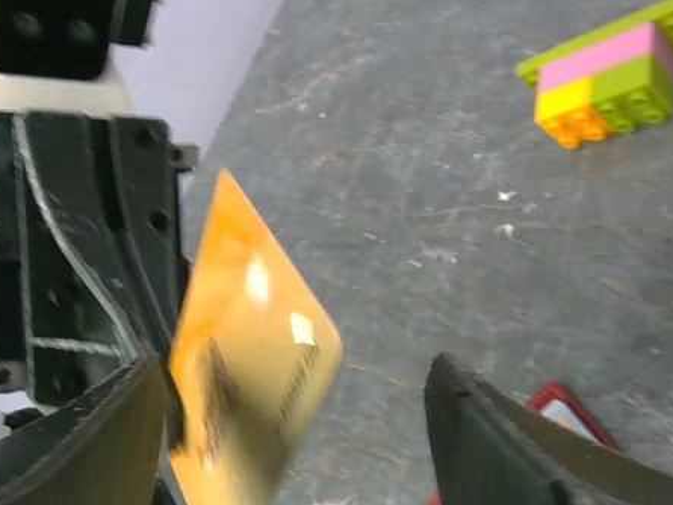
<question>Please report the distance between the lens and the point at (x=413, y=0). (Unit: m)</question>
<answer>0.598 m.</answer>
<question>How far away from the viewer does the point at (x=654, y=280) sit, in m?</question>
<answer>Maybe 0.327 m.</answer>
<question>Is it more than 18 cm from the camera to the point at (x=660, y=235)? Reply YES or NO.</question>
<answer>YES</answer>
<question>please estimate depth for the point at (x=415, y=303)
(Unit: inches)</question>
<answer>Depth: 17.5 in.</answer>
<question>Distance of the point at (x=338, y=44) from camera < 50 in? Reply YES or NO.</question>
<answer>YES</answer>
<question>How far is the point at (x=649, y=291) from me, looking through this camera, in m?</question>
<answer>0.326 m from the camera.</answer>
